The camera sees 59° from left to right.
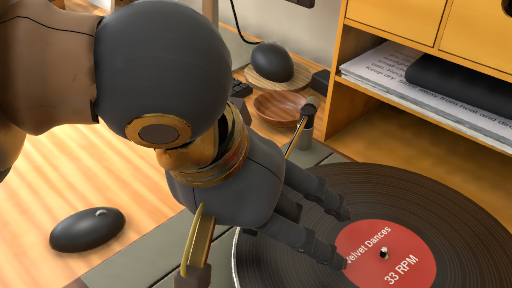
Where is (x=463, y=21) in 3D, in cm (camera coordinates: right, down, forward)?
(25.4, -15.0, 55.9)

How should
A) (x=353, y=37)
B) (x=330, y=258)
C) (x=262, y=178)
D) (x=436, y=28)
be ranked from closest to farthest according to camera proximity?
(x=262, y=178) < (x=330, y=258) < (x=436, y=28) < (x=353, y=37)

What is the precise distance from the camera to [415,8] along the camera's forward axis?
59.4cm

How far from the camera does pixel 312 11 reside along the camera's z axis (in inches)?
42.06

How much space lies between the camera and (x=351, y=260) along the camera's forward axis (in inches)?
17.83

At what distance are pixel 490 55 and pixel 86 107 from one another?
506mm

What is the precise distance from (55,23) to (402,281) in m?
0.374

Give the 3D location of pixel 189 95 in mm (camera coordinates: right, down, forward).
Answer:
(-31, -22, 210)

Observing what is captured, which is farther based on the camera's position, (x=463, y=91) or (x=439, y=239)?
(x=463, y=91)

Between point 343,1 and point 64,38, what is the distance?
530 mm

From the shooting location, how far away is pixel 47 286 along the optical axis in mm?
563

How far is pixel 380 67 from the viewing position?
0.716m

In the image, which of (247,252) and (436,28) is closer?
(247,252)

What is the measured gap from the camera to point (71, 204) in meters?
0.677

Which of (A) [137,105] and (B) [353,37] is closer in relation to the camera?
(A) [137,105]

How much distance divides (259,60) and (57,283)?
0.600 meters

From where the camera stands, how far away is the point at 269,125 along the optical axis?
86.5 cm

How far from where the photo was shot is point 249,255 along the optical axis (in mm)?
453

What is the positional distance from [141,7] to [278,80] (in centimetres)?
76.2

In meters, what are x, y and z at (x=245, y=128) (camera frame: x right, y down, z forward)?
(-0.007, -0.010, 0.304)

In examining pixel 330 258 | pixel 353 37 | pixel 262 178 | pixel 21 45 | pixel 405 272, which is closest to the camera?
pixel 21 45

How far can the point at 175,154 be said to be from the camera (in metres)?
0.240

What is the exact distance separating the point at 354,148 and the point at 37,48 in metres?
0.664
